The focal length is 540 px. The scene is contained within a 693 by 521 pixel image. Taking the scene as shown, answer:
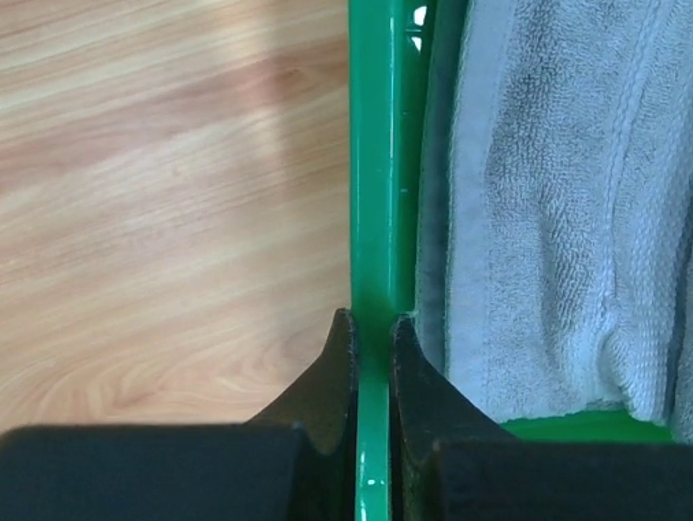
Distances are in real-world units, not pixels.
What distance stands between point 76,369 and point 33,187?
6.8 centimetres

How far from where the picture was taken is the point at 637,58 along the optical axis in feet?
0.52

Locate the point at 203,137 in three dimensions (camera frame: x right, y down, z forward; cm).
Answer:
(-4.6, -3.9, 17.5)

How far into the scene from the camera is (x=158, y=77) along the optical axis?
167 mm

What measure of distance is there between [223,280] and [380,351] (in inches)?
3.67

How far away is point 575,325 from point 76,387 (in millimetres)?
181

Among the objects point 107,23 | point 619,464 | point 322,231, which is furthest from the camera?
point 322,231

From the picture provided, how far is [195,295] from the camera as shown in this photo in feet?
0.64

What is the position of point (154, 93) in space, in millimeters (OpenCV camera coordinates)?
(-59, -52, 168)

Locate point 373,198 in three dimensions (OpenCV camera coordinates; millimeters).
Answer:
(6, -14, 119)

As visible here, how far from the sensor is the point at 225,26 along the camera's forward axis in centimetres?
16.3

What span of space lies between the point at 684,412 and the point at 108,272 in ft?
0.68

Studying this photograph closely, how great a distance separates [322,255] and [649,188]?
0.373 feet

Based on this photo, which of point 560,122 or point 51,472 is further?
point 560,122

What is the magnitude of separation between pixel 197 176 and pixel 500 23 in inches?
4.15

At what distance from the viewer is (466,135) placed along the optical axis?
161mm

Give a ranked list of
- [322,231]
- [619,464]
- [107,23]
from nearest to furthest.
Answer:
[619,464], [107,23], [322,231]

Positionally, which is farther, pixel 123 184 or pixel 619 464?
pixel 123 184

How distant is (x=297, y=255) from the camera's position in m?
0.19

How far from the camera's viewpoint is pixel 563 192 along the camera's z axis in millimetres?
166

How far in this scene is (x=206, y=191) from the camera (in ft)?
0.59

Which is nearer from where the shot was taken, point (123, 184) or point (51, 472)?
point (51, 472)

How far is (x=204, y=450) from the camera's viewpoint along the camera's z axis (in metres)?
0.03
